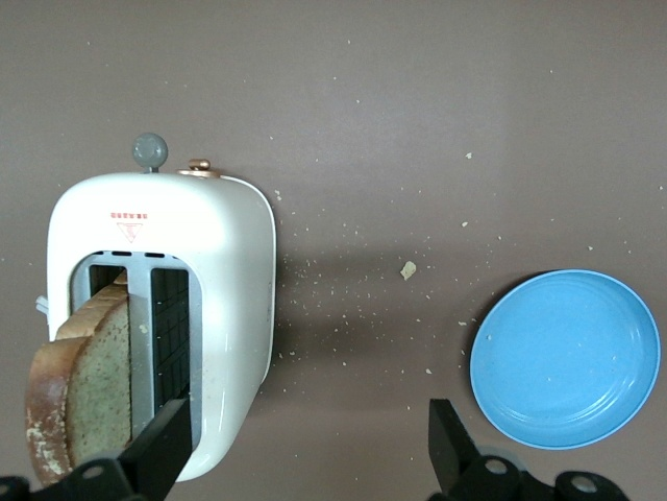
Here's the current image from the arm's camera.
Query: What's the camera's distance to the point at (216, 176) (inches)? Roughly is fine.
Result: Approx. 15 in
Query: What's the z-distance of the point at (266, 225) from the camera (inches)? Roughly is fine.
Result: Approx. 14 in
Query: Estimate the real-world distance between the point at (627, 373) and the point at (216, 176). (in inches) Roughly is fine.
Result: Approx. 19 in
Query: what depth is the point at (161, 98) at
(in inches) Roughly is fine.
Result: Approx. 16 in
